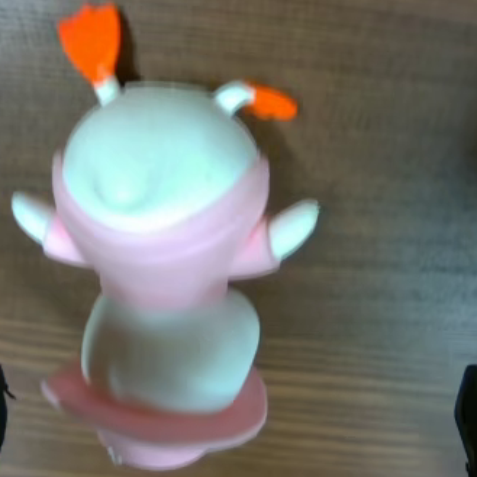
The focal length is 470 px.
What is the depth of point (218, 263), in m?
0.11
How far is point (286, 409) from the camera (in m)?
0.20
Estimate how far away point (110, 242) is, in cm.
10.3
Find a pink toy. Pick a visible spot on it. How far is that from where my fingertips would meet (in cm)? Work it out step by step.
Where the fingertips would meet: pixel (230, 388), depth ≈ 9.5 cm
Pink toy: pixel (157, 221), depth ≈ 10.1 cm
Forward = object depth - fingertip depth = 10.1 - 9.5 = 0.6 cm
Right of the fingertips ≈ -1.6 cm
Down from the fingertips ≈ -3.4 cm
Distance = √(forward² + right² + down²) = √(0.6² + (-1.6)² + (-3.4)²) = 3.8 cm
